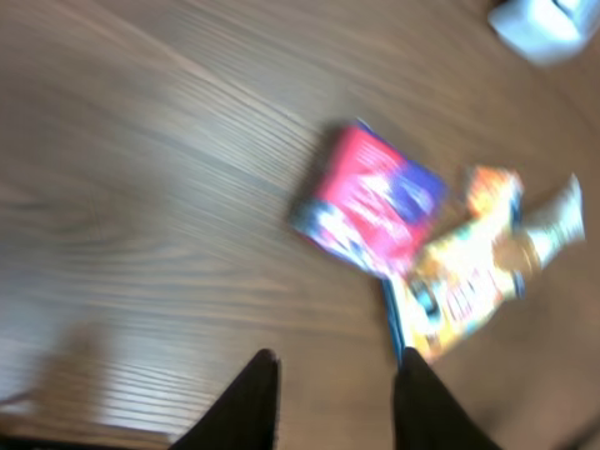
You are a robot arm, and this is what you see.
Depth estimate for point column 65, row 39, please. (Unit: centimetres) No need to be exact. 33 cm
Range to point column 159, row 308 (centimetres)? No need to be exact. 40 cm
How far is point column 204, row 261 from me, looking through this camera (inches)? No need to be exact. 16 in
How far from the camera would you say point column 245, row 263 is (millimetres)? 417 mm
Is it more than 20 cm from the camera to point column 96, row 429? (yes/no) yes
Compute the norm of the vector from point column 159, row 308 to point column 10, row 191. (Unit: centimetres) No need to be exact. 15 cm
